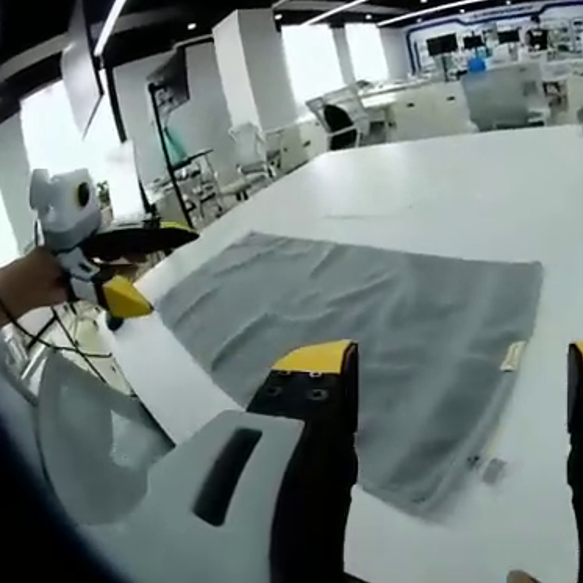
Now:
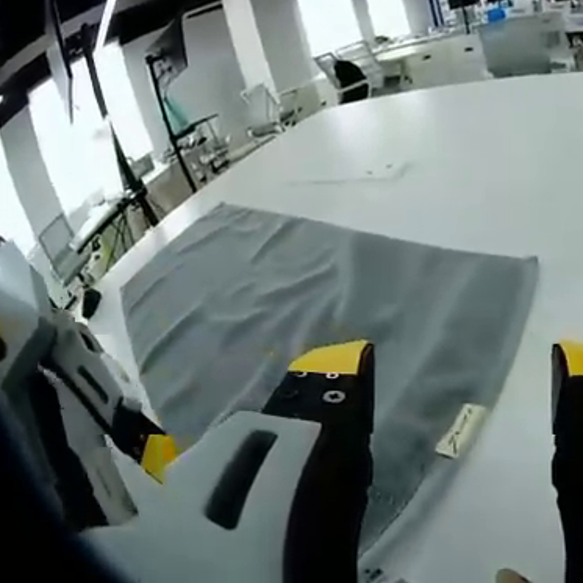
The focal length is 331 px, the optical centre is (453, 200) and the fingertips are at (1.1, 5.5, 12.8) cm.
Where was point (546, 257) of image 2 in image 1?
[546, 262]
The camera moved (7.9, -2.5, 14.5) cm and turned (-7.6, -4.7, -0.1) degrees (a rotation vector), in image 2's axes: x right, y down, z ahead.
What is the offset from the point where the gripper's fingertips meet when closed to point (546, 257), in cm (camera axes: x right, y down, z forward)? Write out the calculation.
Same point in image 1: (546, 262)
Lens distortion: small
With the camera's turn undone = (546, 262) rotated by (7.6, 4.7, 0.1) degrees = (574, 219)
Parallax in y = 219 − 257 = -38 px
Pixels from centre = 219 − 200 = 19 px
Depth = (focal length × move down − pixels from centre × move ahead) / parallax = (331 × (-2.5) − 19 × 14.5) / (-38) = (-827.5 − 275.5) / (-38) = -1103 / (-38) = 29.0 cm
Right of the camera ≈ 8.4 cm
Down from the camera ≈ 5.2 cm
Offset = (right, down, depth) − fingertips = (8.4, 5.2, 29.0) − (1.1, 5.5, 12.8) = (7.3, -0.3, 16.2) cm
Between the fingers? no
